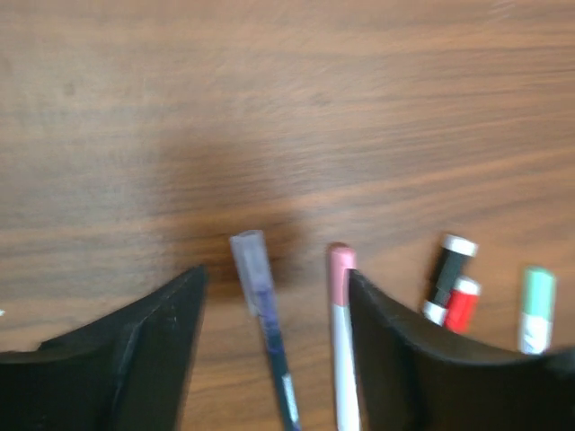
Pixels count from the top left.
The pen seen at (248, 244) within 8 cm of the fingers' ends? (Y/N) Y
